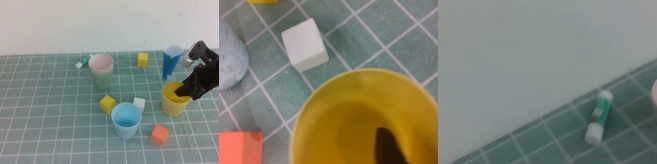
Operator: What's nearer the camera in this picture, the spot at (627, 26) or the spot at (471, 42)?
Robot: the spot at (471, 42)
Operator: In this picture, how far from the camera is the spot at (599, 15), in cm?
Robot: 62.3 centimetres
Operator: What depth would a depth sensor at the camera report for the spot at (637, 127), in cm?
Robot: 62.9 centimetres
